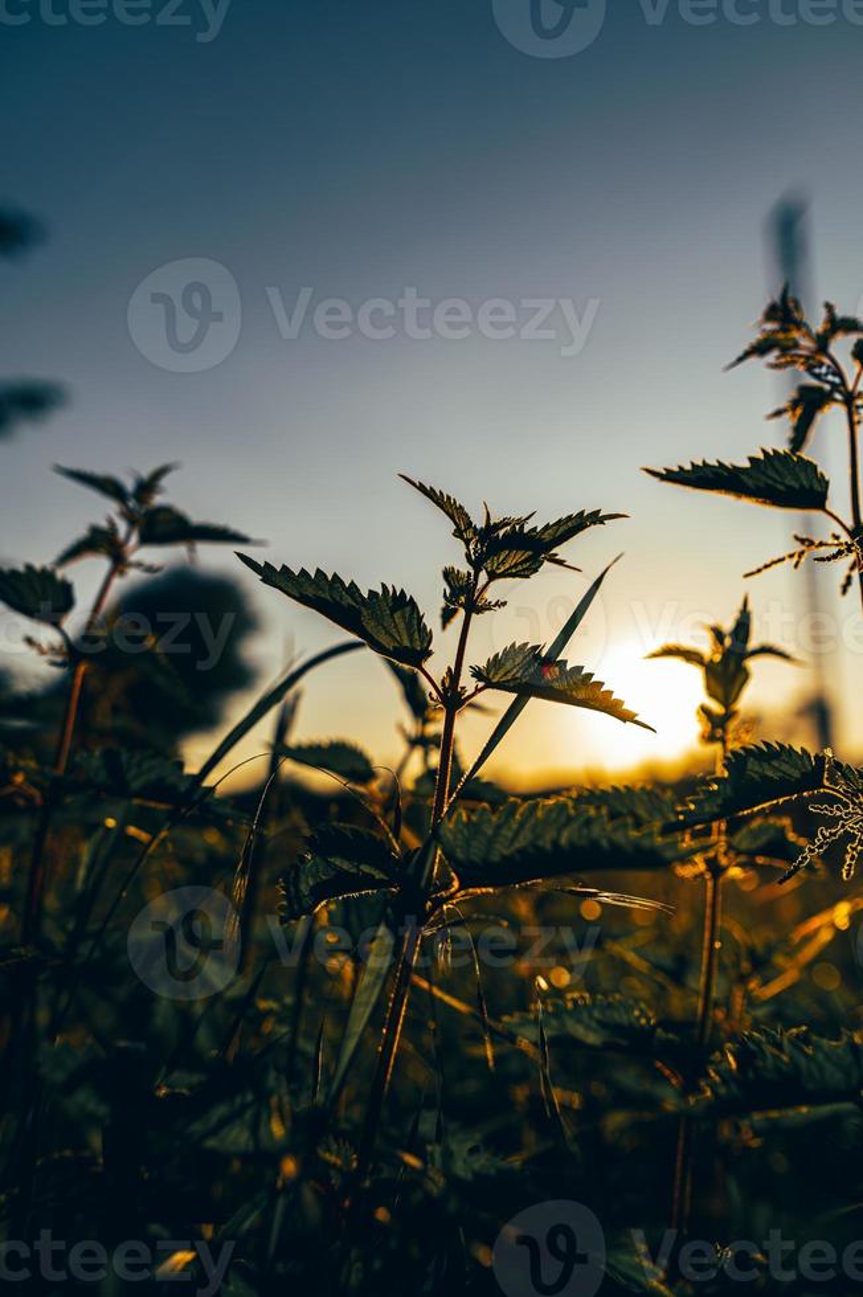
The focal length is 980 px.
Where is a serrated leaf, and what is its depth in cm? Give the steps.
Pixel: (545, 842)
Endpoints: (440, 842), (686, 850)
Apparent span = sqrt((686 - 440)^2 + (850 - 842)^2) = 246 px
Real span: about 8.4 cm
Depth = focal length * real span / apparent span = 980 * 8.4 / 246 = 33.5 cm
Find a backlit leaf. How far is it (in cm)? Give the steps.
Pixel: (356, 610)
Endpoints: (238, 555), (430, 645)
Apparent span = sqrt((430 - 238)^2 + (645 - 555)^2) = 212 px
Real span: about 8.2 cm
Depth = focal length * real span / apparent span = 980 * 8.2 / 212 = 37.9 cm
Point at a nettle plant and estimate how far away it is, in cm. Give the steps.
Pixel: (452, 833)
Endpoints: (362, 1171), (499, 520)
Apparent span = sqrt((499 - 362)^2 + (1171 - 520)^2) = 665 px
Real span: about 24.8 cm
Depth = focal length * real span / apparent span = 980 * 24.8 / 665 = 36.5 cm
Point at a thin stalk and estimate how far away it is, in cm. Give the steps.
Pixel: (416, 919)
Endpoints: (363, 1183), (474, 580)
Apparent span = sqrt((474 - 363)^2 + (1183 - 580)^2) = 613 px
Real span: about 22.8 cm
Depth = focal length * real span / apparent span = 980 * 22.8 / 613 = 36.5 cm
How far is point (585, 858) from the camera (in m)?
0.317
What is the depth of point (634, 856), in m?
0.308
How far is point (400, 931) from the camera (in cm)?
35.6
